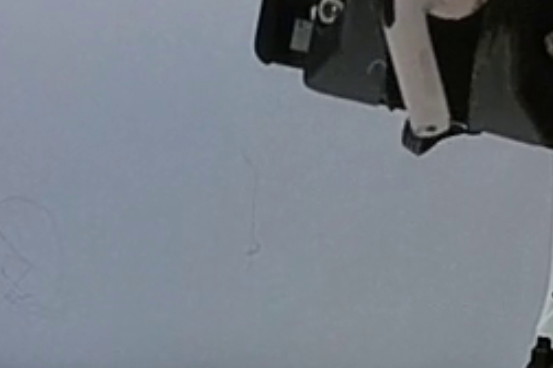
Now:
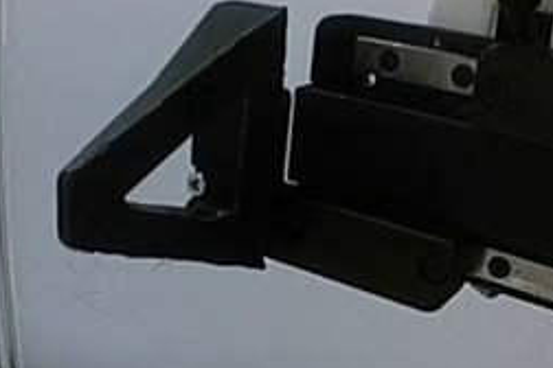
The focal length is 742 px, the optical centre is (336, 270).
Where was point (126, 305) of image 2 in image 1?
[60, 307]
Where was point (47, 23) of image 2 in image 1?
out of view
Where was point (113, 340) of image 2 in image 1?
[49, 343]
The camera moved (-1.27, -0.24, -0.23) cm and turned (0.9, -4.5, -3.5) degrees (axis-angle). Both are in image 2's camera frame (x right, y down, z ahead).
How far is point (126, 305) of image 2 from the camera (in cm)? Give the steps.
Match in image 1: (60, 307)
Lens distortion: too large to triangulate
Depth ≈ 90.5 cm
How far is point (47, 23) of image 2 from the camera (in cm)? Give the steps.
Match in image 1: out of view, so can't triangulate
Depth ≈ 84.9 cm
